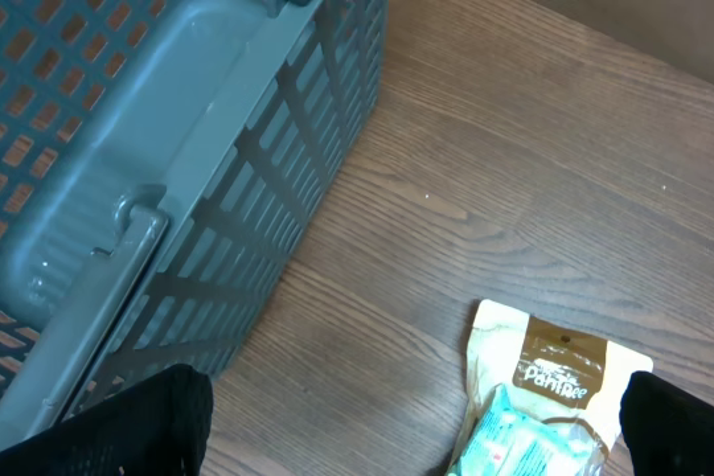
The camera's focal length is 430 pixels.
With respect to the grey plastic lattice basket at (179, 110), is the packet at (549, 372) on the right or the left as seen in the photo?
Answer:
right
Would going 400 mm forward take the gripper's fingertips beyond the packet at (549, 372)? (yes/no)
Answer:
yes
